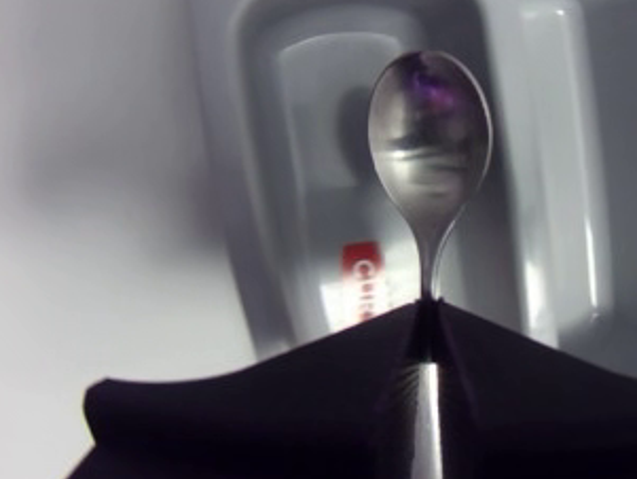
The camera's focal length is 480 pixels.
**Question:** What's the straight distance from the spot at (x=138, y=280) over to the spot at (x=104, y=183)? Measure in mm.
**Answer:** About 31 mm.

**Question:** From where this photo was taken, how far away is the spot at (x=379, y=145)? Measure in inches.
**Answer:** Around 4.2 in.

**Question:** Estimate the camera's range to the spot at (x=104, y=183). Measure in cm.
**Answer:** That's 13.6 cm.

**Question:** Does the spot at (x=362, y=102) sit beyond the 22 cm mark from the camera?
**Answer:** no

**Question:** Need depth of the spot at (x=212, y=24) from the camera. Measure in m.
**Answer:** Depth: 0.099 m.

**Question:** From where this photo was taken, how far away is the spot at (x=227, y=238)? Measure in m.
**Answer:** Somewhere near 0.112 m.

